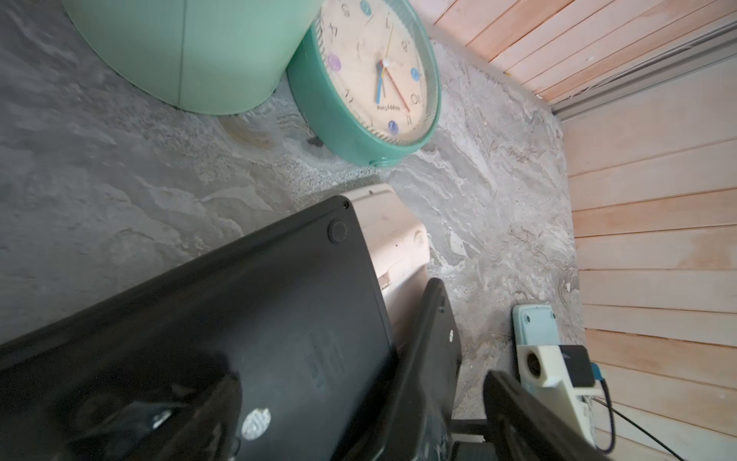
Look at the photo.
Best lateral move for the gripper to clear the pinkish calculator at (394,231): left.
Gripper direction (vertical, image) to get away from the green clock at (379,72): down.
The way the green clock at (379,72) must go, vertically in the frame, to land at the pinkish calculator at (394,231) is down.
